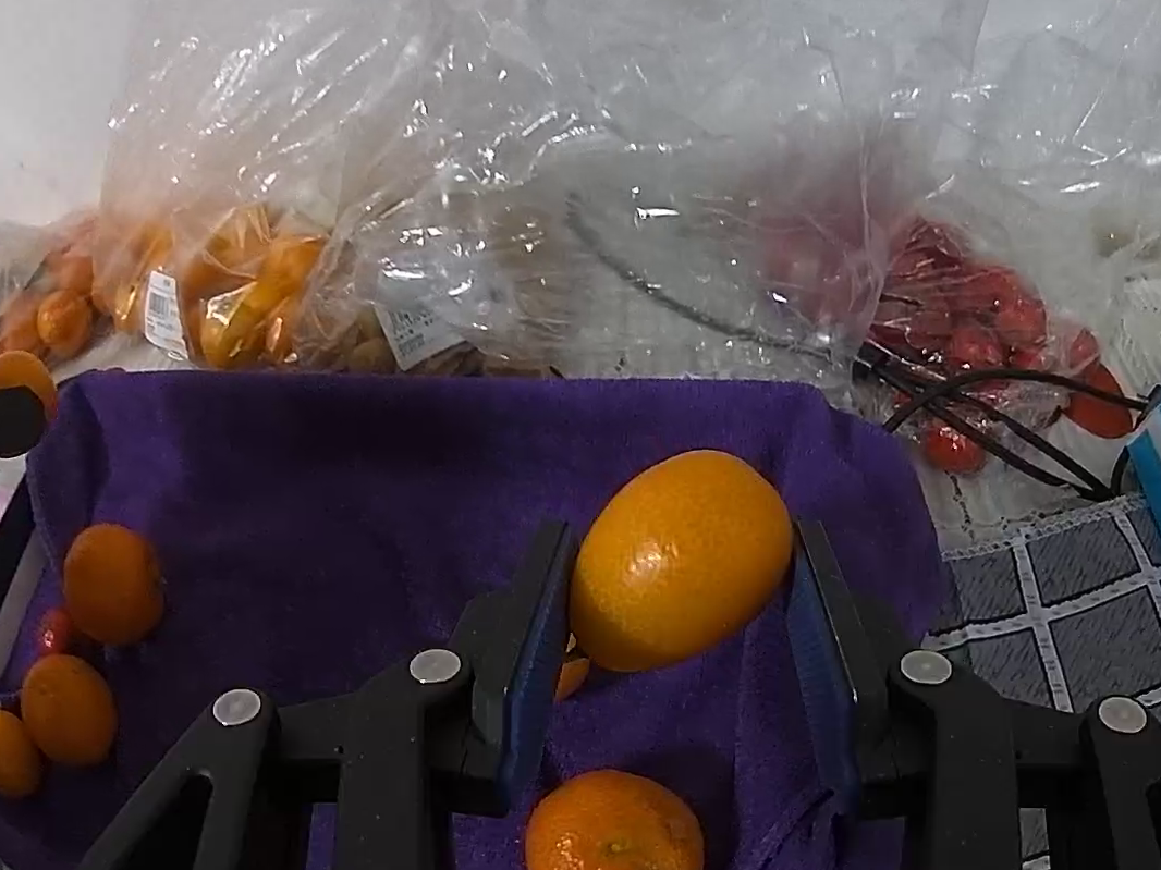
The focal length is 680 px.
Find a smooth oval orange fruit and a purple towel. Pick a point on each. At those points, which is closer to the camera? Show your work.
Smooth oval orange fruit: pixel (688, 550), depth: about 10.1 cm
Purple towel: pixel (326, 521), depth: about 21.0 cm
Comparison: 10.1 < 21.0
Closer: smooth oval orange fruit
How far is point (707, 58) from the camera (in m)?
0.16
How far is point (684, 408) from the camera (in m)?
0.21
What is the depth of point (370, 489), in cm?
21.7
